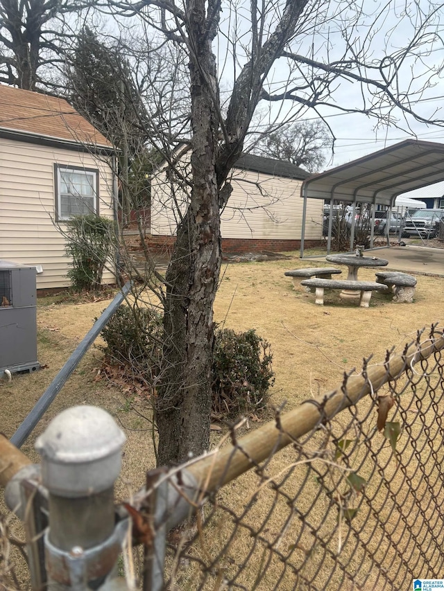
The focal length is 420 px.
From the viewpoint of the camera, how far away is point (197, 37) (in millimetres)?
2125

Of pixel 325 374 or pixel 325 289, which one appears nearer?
pixel 325 374

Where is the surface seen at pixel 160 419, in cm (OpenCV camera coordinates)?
(-41, 82, 276)

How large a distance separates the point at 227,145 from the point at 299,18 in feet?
2.61

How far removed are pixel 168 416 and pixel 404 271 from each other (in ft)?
40.9

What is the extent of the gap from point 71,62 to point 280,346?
4.32m

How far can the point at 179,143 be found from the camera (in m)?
2.60

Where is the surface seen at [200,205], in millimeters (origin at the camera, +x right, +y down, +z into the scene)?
(-121, -517, 2391)

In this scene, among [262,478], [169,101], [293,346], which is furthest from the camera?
[293,346]

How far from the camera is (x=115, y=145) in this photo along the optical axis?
260 centimetres

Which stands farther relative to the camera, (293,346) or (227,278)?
(227,278)

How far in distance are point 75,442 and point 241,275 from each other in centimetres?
1180

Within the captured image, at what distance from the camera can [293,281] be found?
10320 mm

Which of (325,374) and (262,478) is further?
(325,374)

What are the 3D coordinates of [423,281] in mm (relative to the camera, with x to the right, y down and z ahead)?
(5767, -397, 11938)

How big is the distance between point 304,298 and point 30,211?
6244 millimetres

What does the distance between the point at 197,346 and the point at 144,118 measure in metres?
1.33

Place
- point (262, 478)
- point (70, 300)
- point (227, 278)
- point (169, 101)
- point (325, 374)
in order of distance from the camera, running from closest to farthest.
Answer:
point (262, 478)
point (169, 101)
point (325, 374)
point (70, 300)
point (227, 278)

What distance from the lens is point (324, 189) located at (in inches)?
646

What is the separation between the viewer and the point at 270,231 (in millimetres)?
19422

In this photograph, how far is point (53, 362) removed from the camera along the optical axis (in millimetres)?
5387

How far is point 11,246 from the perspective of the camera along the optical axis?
28.7 ft

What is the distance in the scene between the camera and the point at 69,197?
938 centimetres
